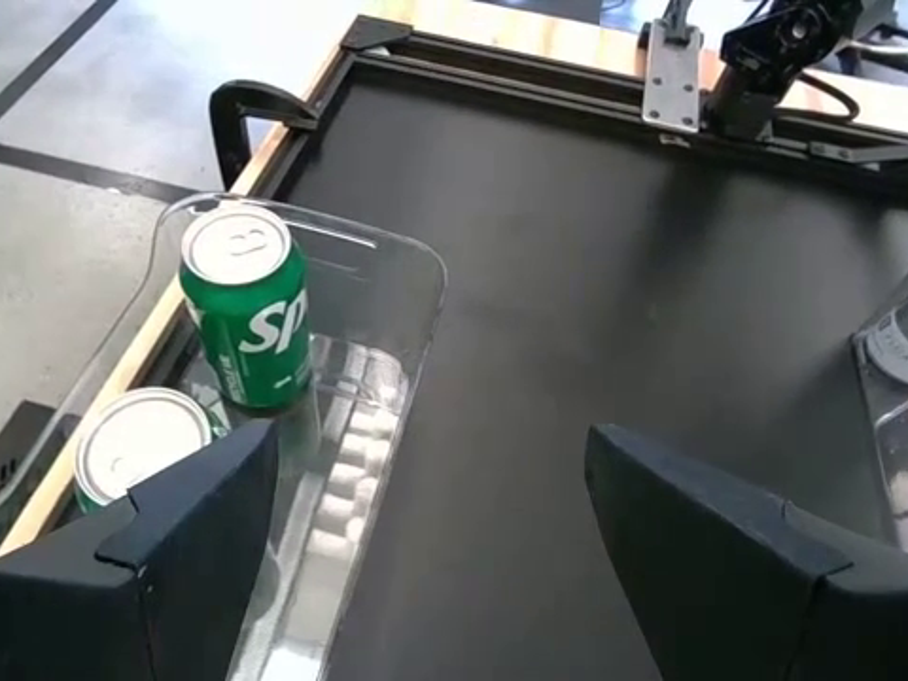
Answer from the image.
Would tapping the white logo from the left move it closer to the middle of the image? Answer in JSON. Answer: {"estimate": "yes"}
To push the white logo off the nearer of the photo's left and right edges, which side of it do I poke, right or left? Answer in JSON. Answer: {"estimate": "right"}
